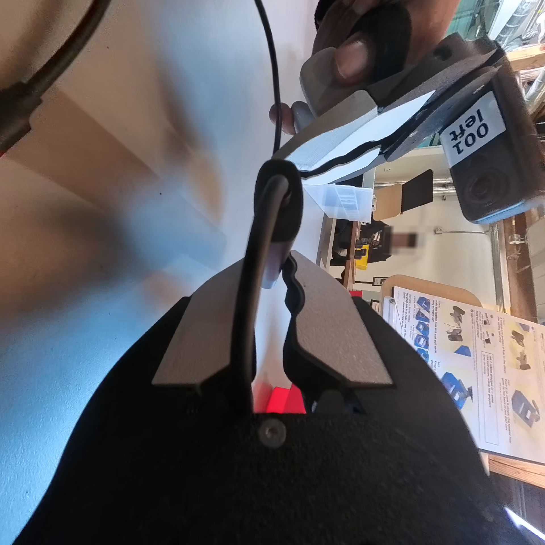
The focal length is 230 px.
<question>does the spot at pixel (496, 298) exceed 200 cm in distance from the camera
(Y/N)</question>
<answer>Y.</answer>
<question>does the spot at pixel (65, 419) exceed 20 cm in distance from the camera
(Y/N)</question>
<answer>N.</answer>
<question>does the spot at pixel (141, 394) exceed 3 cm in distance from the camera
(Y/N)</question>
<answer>Y.</answer>
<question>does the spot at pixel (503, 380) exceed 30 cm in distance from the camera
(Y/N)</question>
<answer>Y.</answer>
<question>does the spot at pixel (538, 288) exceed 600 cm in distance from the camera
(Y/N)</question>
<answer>N.</answer>
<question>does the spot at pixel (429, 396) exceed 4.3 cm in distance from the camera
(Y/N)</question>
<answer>Y.</answer>
